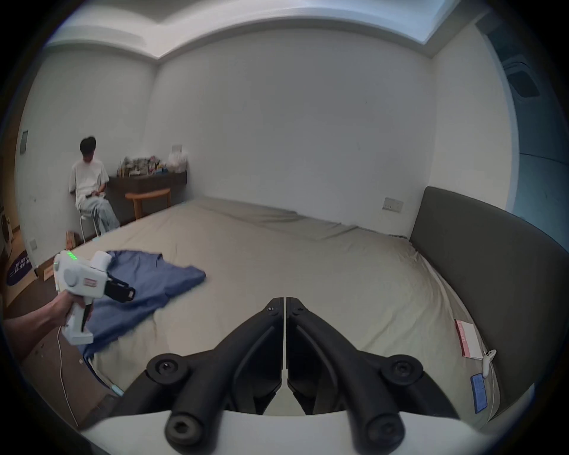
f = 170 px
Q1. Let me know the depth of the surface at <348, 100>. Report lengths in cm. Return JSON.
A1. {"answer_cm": 101.8}

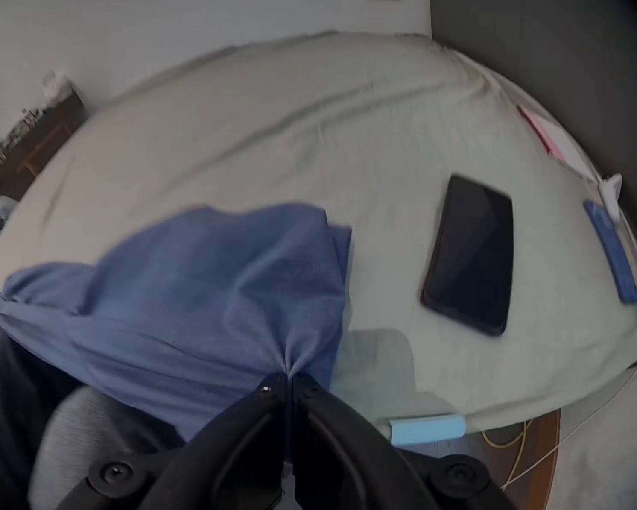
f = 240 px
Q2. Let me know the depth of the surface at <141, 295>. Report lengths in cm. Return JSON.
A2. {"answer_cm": 17.7}

